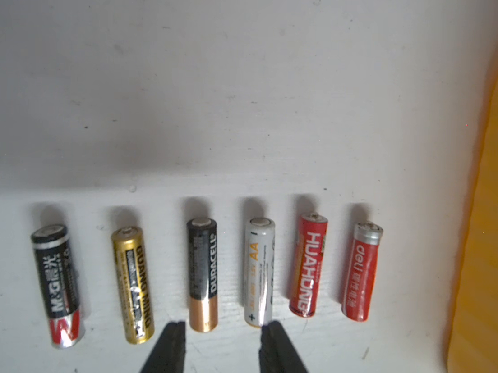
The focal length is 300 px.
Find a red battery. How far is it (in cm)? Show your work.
Position in the image: (312, 222)
Opposite edges: (300, 316), (314, 213)
Apparent size = √((314 − 300)² + (316 − 213)²) = 104 px
Physical size ≈ 4.9 cm
Depth = focal length × physical size ÷ apparent size = 300 × 4.9 ÷ 104 = 14.1 cm
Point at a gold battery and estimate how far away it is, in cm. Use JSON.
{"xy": [128, 249], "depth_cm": 12.7}
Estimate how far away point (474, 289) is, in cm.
17.0
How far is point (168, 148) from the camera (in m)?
0.136
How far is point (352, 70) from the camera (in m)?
0.147
